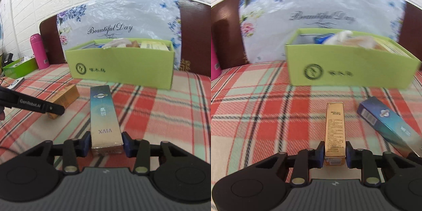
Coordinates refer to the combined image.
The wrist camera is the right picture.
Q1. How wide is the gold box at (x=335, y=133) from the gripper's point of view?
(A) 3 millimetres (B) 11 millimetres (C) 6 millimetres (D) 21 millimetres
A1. (D) 21 millimetres

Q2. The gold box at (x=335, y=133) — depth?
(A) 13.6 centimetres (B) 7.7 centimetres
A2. (A) 13.6 centimetres

